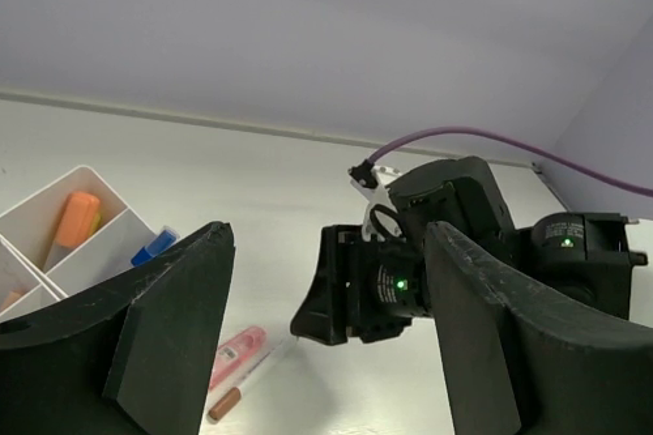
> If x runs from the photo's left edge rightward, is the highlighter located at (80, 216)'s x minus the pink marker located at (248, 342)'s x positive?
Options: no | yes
no
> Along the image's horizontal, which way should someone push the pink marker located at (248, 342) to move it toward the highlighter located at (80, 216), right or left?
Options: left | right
left
